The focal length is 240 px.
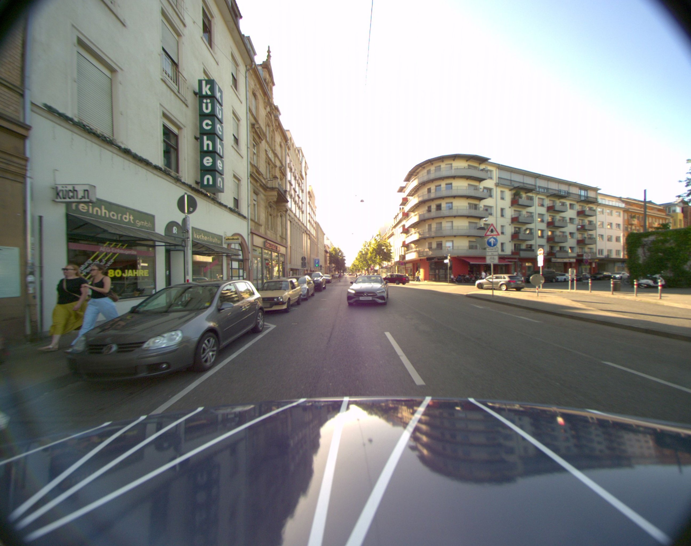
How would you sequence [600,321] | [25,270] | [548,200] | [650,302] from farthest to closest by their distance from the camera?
[548,200], [650,302], [600,321], [25,270]

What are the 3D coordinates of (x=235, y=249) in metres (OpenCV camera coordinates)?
(-6.98, -1.61, 15.24)

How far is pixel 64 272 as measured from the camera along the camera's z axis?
19.2ft

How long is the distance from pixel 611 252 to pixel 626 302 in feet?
204

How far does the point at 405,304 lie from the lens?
37.8 feet

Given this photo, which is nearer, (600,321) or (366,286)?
(600,321)

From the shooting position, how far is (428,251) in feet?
118

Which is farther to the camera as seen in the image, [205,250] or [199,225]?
[205,250]

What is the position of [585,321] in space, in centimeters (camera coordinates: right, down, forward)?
(757, 147, 771)

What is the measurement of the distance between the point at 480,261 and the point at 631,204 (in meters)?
61.2

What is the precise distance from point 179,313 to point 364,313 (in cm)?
603

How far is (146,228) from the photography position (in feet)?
27.1

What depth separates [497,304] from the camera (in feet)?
40.0

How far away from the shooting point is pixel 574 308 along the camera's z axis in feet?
32.4

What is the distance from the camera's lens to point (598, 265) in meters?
59.1

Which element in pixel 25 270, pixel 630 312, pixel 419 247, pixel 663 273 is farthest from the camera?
pixel 419 247

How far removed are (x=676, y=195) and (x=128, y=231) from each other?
3881 cm

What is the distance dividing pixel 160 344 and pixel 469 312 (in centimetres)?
970

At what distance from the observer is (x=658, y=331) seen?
6.15 metres

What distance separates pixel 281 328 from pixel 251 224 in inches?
472

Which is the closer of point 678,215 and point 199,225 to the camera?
point 199,225

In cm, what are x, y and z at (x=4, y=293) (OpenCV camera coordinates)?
(-676, 34, 479)

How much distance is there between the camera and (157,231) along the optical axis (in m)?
8.72
